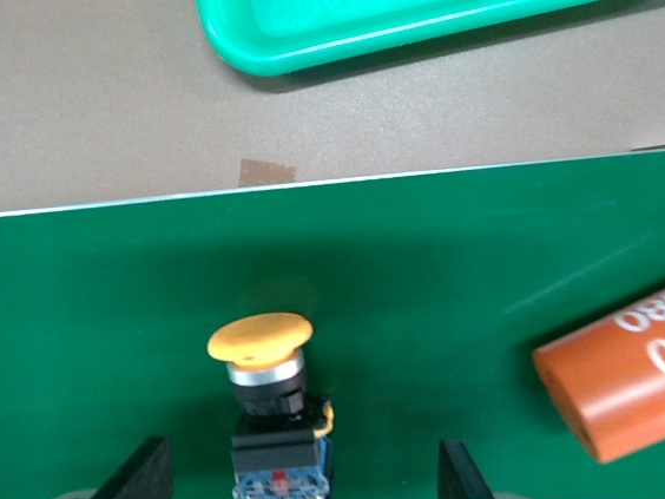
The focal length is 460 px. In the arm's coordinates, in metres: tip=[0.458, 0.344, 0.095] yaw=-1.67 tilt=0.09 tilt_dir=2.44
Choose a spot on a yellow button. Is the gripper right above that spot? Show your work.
Yellow button: pixel (268, 407)
Where the gripper would land: (308, 451)
Error right in the image ≈ -0.015 m
Error up in the image ≈ 0.015 m
Image right, in the arm's axes = (cos(yaw), sin(yaw)) = (cos(-1.67), sin(-1.67)) = (-0.099, -0.995)
Image up, in the arm's axes = (-sin(yaw), cos(yaw)) = (0.995, -0.099)
Move = error right × image right + error up × image up = -0.015 × (-0.099, -0.995) + 0.015 × (0.995, -0.099) = (0.016, 0.013) m
Target = tip + move = (0.458, 0.344) + (0.016, 0.013) = (0.474, 0.357) m
Length of the move = √(0.016² + 0.013²) = 0.021 m
Lined up (within 0.02 m)? 0.021 ≥ 0.02, so no
